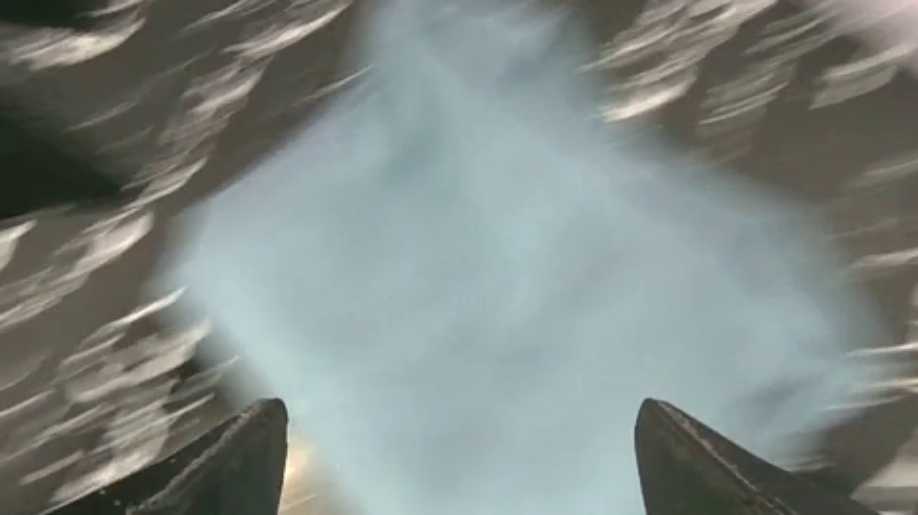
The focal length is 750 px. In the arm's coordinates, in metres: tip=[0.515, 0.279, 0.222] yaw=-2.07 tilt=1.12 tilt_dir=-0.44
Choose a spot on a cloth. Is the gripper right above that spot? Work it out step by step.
Cloth: pixel (470, 267)
Where the gripper would land: (525, 466)
Offset right in the picture ~ -0.024 m
Offset up in the picture ~ 0.097 m
Picture right, in the arm's axes = (cos(yaw), sin(yaw)) = (cos(-2.07), sin(-2.07)) = (-0.479, -0.878)
Picture up, in the arm's axes = (-sin(yaw), cos(yaw)) = (0.878, -0.479)
Move = offset right * picture right + offset up * picture up = -0.024 * (-0.479, -0.878) + 0.097 * (0.878, -0.479) = (0.097, -0.025) m
Target = tip + move = (0.515, 0.279) + (0.097, -0.025) = (0.612, 0.254) m
Distance to move = sqrt(0.097**2 + (-0.025)**2) = 0.100 m
Lined up (within 0.02 m)? 0.100 >= 0.02, so no
